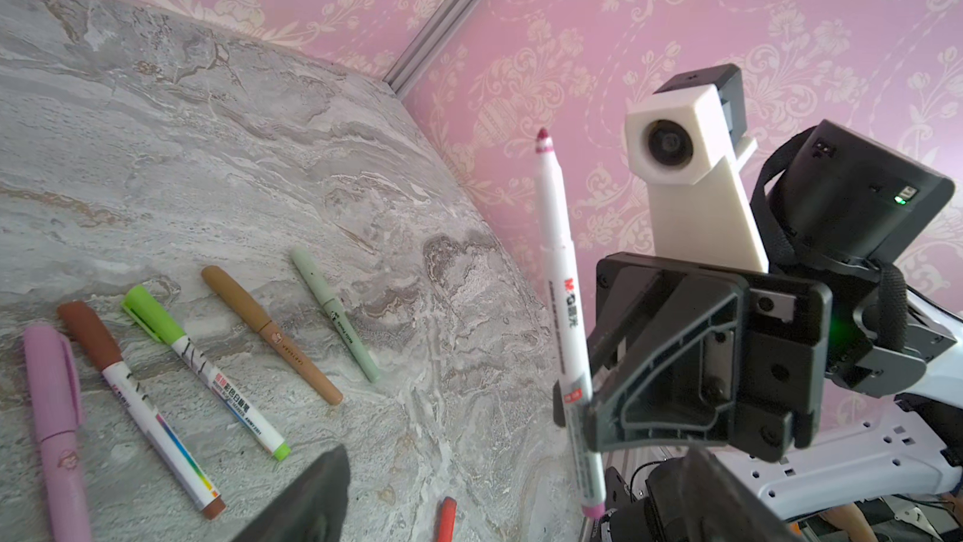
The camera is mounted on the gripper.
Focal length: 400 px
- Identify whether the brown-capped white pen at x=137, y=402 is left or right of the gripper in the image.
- Left, as far as I can tell.
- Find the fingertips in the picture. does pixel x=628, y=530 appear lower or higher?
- Pixel x=628, y=530 is lower in the picture.
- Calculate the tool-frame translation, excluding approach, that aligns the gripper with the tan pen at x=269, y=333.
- To line the gripper up with the tan pen at x=269, y=333 in its own frame, it should move 18.8 centimetres to the left and 10.7 centimetres down.
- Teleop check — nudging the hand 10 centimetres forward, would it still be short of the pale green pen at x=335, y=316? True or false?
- true
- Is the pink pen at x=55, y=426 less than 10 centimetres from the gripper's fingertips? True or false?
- false
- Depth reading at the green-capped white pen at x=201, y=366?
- It's 25.9 centimetres away.
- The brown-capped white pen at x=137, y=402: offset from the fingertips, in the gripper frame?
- The fingertips will meet the brown-capped white pen at x=137, y=402 after a gripper-frame move of 21.4 centimetres to the left, 8.9 centimetres down and 10.0 centimetres forward.
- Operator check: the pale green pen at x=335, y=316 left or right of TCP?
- left
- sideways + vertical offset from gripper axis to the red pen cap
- Roughly 5.6 centimetres to the left and 24.9 centimetres down.
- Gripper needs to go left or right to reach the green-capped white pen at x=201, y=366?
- I'm going with left.
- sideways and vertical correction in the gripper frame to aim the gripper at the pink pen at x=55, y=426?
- To line the gripper up with the pink pen at x=55, y=426 in its own frame, it should move 22.7 centimetres to the left and 7.7 centimetres down.
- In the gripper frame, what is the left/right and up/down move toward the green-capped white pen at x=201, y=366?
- The sideways and vertical offset from the gripper's axis to the green-capped white pen at x=201, y=366 is 20.5 centimetres to the left and 9.6 centimetres down.
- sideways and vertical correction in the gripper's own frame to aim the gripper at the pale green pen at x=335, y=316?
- The alignment correction needed for the pale green pen at x=335, y=316 in the gripper's frame is 16.2 centimetres to the left and 13.0 centimetres down.
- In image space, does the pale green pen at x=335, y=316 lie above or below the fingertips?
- In the image, the pale green pen at x=335, y=316 is above the fingertips.
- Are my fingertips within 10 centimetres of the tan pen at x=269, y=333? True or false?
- false
